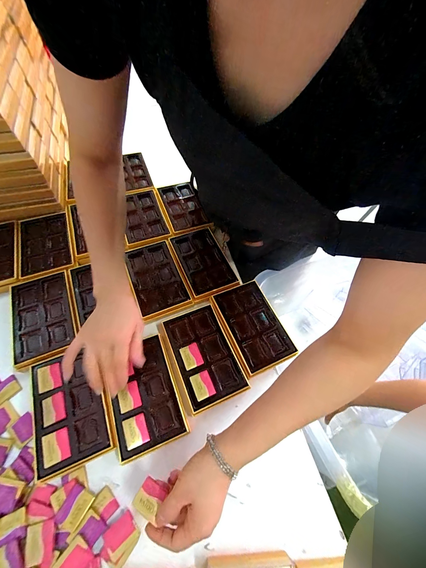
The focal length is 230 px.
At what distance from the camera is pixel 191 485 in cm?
26.3

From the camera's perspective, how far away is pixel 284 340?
17.16 inches

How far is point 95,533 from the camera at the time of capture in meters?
0.31

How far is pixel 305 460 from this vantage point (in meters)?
0.37

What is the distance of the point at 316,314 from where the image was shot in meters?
0.97

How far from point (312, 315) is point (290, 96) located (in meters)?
0.93

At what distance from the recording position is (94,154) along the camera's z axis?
13.15 inches

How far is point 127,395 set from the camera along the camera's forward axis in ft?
1.21

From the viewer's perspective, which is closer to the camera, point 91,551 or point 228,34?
point 228,34

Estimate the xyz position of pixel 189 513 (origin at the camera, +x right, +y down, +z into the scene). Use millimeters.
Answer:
(-26, 257, 262)

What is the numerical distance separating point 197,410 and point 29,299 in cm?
37.6

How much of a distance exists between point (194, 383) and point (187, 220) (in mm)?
373

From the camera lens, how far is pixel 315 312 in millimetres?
971

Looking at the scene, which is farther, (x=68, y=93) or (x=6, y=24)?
(x=6, y=24)

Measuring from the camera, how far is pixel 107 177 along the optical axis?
1.156 feet

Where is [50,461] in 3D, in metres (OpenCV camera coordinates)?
(-0.223, 0.244, 0.322)

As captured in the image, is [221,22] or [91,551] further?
[91,551]

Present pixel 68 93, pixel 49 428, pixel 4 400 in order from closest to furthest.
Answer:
pixel 68 93 < pixel 49 428 < pixel 4 400

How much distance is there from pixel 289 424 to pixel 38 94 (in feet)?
2.80

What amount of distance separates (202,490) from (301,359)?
0.19 metres

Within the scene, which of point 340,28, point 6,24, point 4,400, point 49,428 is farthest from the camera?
point 6,24

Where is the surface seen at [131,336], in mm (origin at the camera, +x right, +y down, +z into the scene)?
(-119, 77, 341)

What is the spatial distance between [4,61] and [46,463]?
0.69 metres
